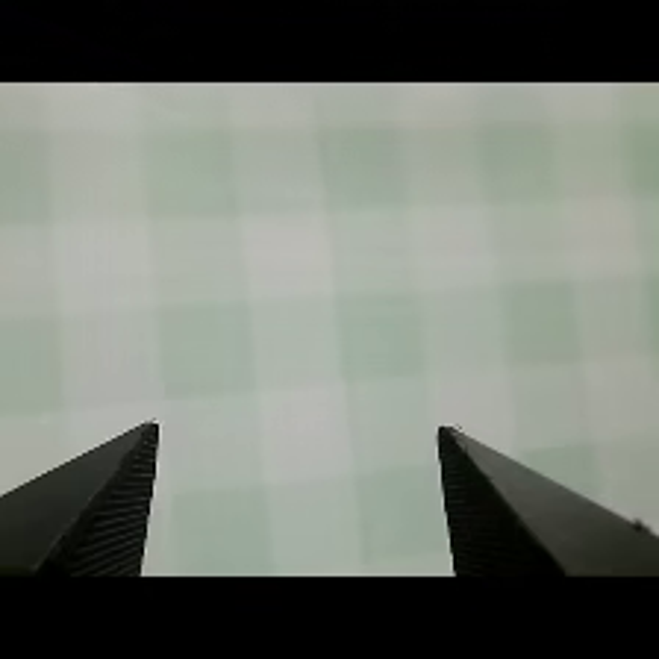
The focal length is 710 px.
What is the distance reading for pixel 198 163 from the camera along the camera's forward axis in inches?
11.91

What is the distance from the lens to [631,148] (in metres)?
0.345

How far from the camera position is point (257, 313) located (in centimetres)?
30.2

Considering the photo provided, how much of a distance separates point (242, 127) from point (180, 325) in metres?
0.091

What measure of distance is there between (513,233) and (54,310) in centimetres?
20.6

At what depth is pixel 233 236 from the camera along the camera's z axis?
303 mm

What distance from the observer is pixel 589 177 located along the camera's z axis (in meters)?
0.340

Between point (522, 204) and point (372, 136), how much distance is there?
78 millimetres

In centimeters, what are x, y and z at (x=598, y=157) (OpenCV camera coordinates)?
(14.1, -8.9, 34.1)

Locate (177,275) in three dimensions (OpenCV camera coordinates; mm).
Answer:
(-54, -28, 297)

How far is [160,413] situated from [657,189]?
0.854 feet

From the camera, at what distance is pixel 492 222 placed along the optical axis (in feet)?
1.076

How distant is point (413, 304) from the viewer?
1.039ft

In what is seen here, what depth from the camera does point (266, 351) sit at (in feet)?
0.990

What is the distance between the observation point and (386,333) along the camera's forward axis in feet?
1.027

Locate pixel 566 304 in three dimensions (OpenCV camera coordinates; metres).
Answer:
(0.122, -0.017, 0.332)

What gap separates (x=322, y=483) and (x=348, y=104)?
0.169 meters

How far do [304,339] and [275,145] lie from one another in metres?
0.086
